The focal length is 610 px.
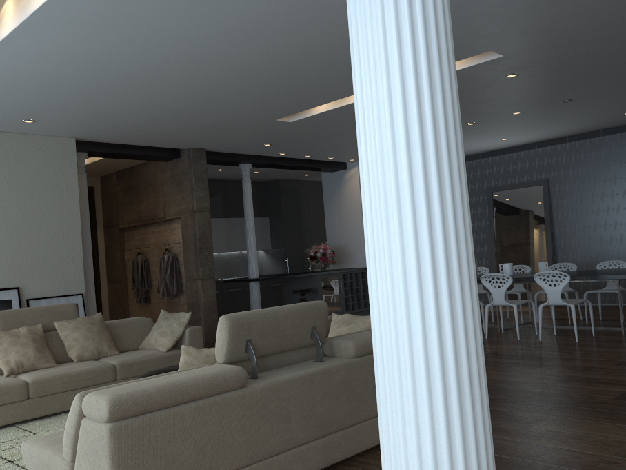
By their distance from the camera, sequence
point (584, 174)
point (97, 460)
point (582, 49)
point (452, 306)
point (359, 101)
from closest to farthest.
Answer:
point (452, 306) → point (359, 101) → point (97, 460) → point (582, 49) → point (584, 174)

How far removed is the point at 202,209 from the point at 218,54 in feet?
13.9

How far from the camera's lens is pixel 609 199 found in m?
10.4

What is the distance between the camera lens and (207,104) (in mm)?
6788

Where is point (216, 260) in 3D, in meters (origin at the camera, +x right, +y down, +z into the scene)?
(-2.07, 0.55, 13.05)

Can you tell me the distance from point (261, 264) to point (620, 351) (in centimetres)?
880

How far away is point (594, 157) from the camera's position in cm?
1058

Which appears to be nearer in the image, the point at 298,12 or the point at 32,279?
the point at 298,12

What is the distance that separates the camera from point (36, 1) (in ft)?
13.2

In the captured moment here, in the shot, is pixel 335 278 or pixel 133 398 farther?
pixel 335 278

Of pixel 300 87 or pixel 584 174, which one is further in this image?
pixel 584 174

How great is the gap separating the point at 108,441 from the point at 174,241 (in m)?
7.35

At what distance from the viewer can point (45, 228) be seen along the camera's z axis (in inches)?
295

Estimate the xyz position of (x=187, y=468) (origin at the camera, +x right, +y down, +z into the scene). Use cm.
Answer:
(-57, 105, 276)

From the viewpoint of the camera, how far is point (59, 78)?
5472 mm

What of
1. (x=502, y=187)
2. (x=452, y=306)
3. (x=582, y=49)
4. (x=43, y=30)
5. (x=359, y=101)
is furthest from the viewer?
(x=502, y=187)

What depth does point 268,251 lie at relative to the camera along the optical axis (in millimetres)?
13810

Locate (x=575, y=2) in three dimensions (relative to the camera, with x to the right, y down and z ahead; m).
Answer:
(2.01, -1.78, 4.71)

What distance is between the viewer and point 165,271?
9.72 meters

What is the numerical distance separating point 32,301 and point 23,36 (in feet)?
12.6

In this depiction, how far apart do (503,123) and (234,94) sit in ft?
15.4

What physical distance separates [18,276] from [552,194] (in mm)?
8829

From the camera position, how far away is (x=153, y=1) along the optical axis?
4059mm
